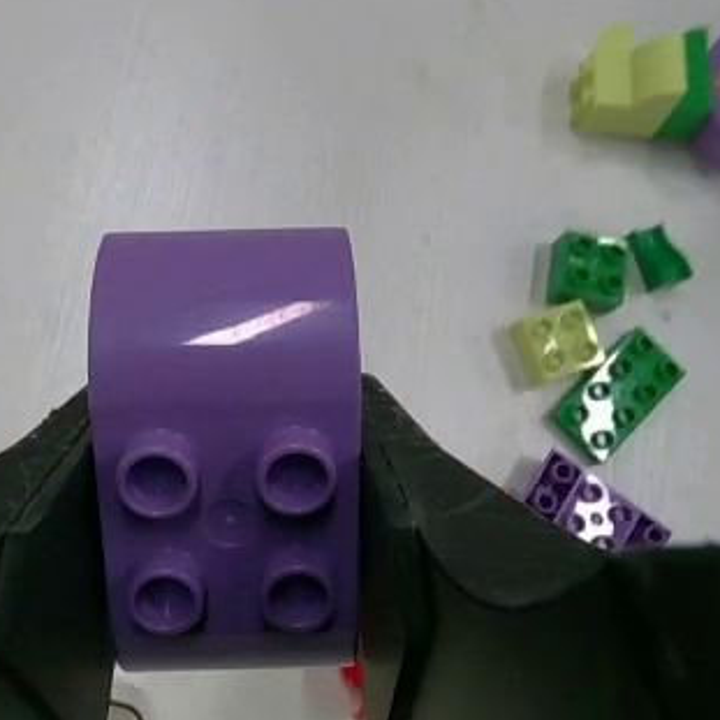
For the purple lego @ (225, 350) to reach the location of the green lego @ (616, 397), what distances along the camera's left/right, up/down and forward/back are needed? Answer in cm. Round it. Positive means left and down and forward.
(-17, 4, 32)
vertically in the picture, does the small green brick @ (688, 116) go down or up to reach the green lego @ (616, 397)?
down
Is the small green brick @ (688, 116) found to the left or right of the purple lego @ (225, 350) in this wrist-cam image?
right
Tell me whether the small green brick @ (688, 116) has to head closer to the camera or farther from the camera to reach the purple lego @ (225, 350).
closer
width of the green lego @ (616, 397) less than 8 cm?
yes
